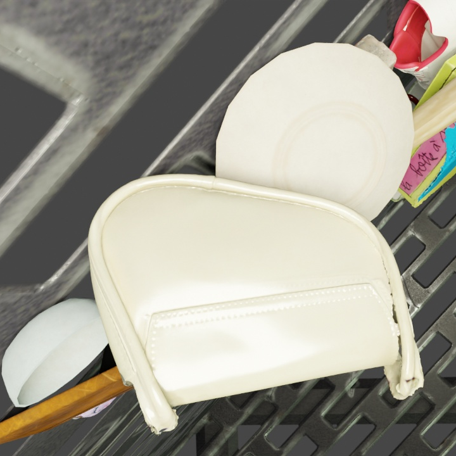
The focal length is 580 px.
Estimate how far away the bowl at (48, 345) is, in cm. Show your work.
Endpoints: (4, 385), (99, 314)
Actual size ≈ 9.9 cm
Size in pixels = √((99 - 4)² + (385 - 314)²) = 119 px
Depth = focal length · actual size / size in pixels = 580 · 9.9 / 119 = 48.3 cm
